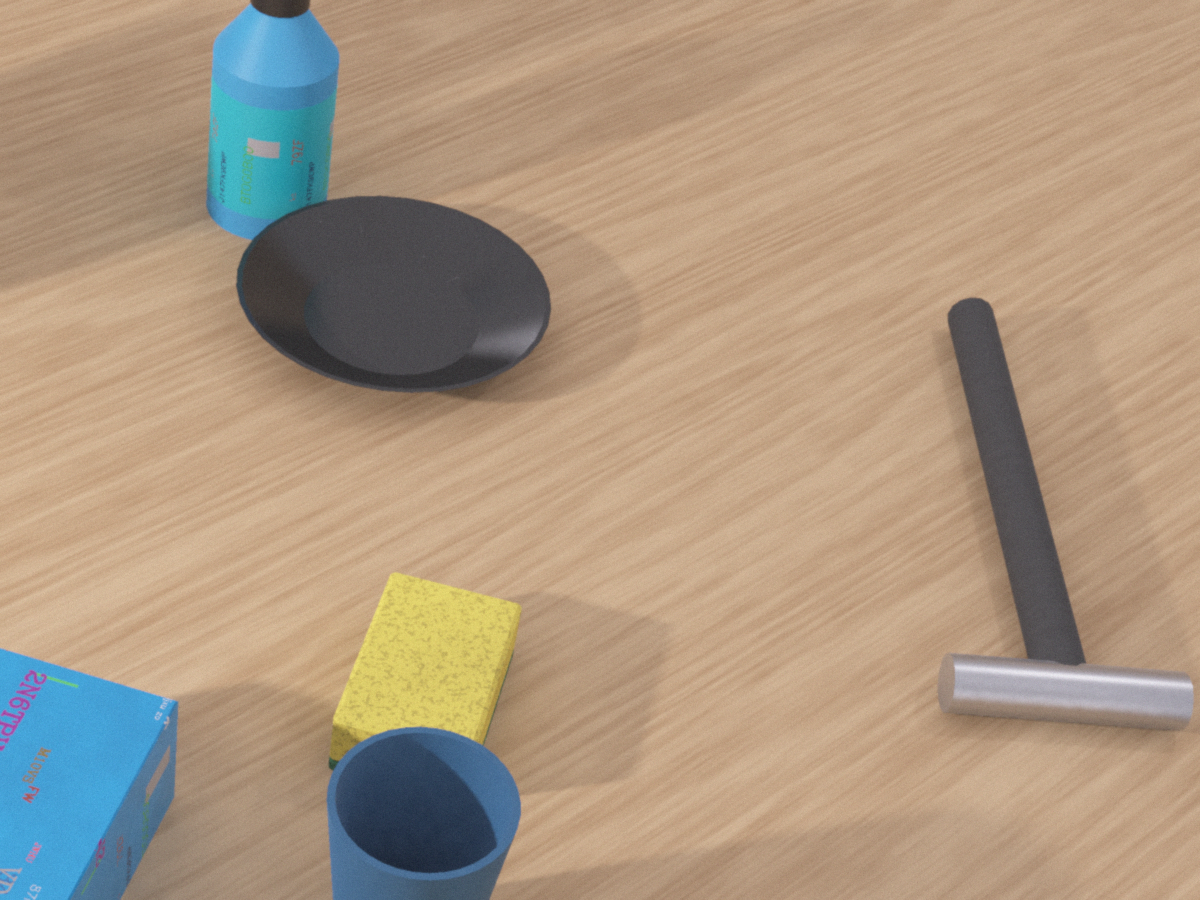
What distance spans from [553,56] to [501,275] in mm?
244

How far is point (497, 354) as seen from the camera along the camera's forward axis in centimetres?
112.6

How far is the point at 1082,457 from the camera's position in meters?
1.158

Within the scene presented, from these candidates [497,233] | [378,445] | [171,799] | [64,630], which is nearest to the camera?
[171,799]

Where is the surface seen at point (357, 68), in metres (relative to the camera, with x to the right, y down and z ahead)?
(-0.142, -0.224, 1.323)

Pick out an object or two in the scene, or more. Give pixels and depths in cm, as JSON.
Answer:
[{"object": "plate", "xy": [393, 294], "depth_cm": 116.4}]

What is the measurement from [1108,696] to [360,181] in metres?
0.502

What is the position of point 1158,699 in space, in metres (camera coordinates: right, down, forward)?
(0.249, 0.111, 1.003)

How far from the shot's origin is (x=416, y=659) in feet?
3.082

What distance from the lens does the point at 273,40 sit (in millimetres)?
1120

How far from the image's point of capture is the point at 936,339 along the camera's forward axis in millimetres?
1214

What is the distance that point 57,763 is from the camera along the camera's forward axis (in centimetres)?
83.7

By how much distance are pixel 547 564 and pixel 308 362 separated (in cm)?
15.8

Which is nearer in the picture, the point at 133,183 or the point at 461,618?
the point at 461,618

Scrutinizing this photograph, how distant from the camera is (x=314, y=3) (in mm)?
1369

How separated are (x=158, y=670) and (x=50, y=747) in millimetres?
117

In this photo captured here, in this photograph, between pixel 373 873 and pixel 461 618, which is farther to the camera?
pixel 461 618

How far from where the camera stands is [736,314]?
1.203 meters
